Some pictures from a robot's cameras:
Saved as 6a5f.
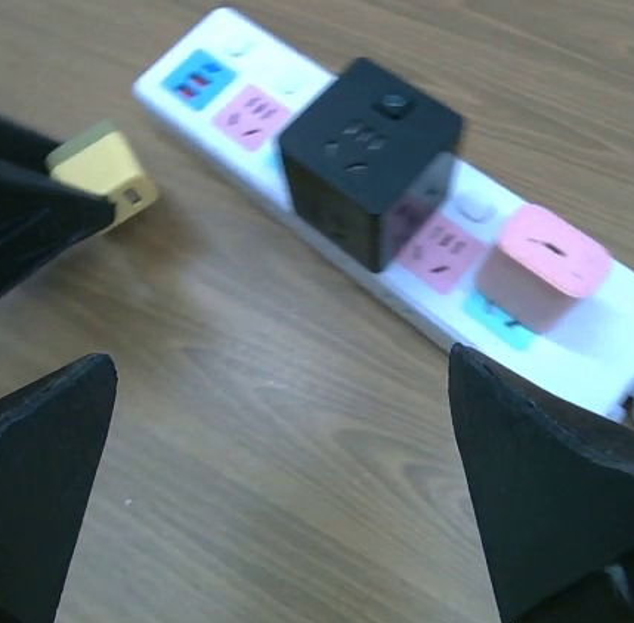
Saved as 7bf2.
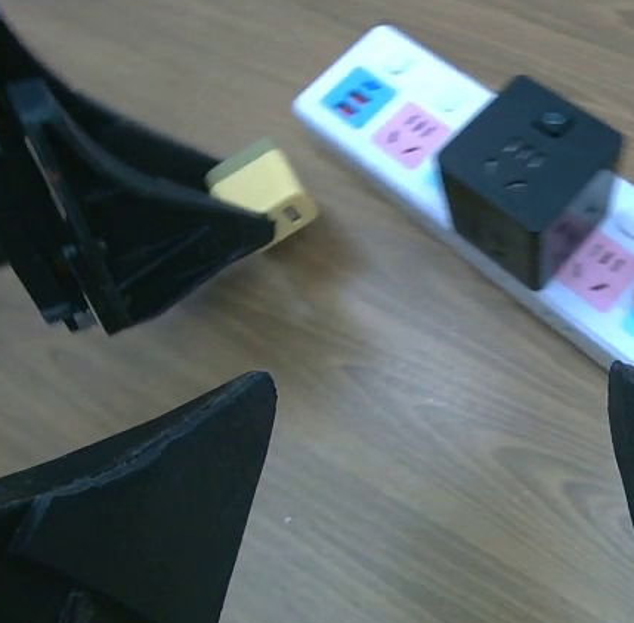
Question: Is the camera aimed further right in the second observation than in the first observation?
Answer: no

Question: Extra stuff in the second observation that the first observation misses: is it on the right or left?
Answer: left

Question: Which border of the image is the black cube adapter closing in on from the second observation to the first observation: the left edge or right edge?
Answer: left edge

